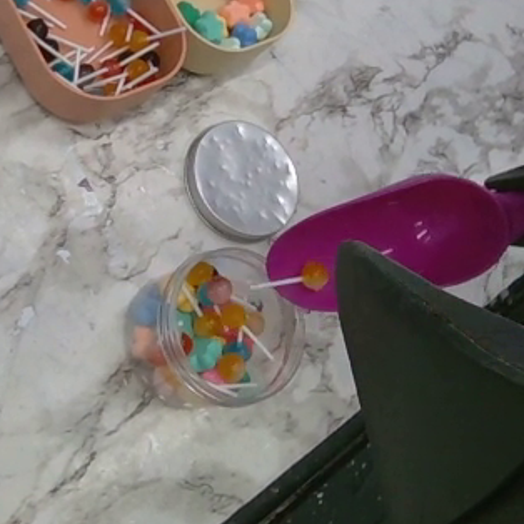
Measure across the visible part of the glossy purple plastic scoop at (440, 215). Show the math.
Actual span ~ 5.6 cm
Endpoints: (432, 175), (455, 283)
Span in the image = sqrt((455 - 432)**2 + (283 - 175)**2) = 110 px
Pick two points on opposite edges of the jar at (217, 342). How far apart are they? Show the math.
Actual span ~ 8.5 cm
Endpoints: (175, 272), (253, 402)
Span in the image = sqrt((253 - 175)**2 + (402 - 272)**2) = 152 px
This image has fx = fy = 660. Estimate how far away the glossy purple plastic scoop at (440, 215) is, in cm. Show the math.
Distance = focal length * actual span / span in the image = 660 * 5.6 / 110 = 33.6 cm
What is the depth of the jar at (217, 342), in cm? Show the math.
Distance = focal length * actual span / span in the image = 660 * 8.5 / 152 = 36.9 cm
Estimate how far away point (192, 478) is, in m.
0.368
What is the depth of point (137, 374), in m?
0.376
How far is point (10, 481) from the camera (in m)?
0.328
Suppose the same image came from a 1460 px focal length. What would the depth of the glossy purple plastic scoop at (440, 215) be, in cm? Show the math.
Distance = focal length * actual span / span in the image = 1460 * 5.6 / 110 = 74.3 cm
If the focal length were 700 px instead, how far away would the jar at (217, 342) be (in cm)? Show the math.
Distance = focal length * actual span / span in the image = 700 * 8.5 / 152 = 39.1 cm
